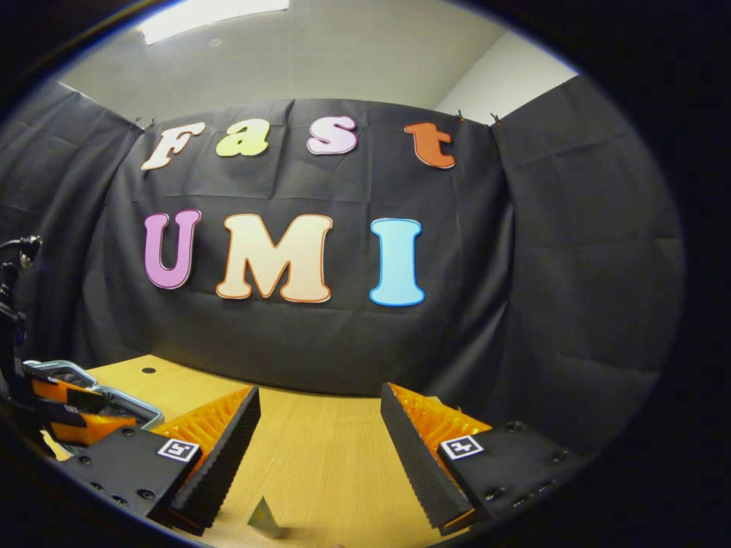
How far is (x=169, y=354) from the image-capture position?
0.609 meters

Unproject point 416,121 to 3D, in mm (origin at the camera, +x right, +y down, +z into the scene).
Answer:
(265, -771, 883)

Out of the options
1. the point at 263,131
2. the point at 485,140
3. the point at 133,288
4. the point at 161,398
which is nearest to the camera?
the point at 161,398

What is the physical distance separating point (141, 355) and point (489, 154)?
1797mm

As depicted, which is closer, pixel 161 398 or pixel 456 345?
pixel 161 398

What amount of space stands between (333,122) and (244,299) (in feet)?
2.774

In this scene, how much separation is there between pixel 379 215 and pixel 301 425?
74.0cm

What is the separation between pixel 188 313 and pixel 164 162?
769mm

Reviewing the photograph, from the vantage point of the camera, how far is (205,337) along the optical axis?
634 mm

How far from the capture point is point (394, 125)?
2.811 feet

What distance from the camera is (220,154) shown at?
718 mm

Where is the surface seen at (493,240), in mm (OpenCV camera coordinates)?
(507, -146, 854)

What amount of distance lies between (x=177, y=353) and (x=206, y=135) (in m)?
1.028

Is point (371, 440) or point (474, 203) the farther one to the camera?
point (474, 203)

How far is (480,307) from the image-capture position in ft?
2.645

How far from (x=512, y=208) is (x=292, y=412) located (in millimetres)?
1170

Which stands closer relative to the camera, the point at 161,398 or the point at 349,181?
the point at 161,398

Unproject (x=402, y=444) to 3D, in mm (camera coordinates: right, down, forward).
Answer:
(24, 99, 97)

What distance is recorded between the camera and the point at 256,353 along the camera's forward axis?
65.9cm

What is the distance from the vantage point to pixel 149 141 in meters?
0.673

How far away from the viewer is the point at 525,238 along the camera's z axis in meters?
0.810

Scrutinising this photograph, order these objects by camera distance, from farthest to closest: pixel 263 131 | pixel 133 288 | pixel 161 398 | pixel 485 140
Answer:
1. pixel 485 140
2. pixel 263 131
3. pixel 133 288
4. pixel 161 398

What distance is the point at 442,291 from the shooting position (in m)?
0.764
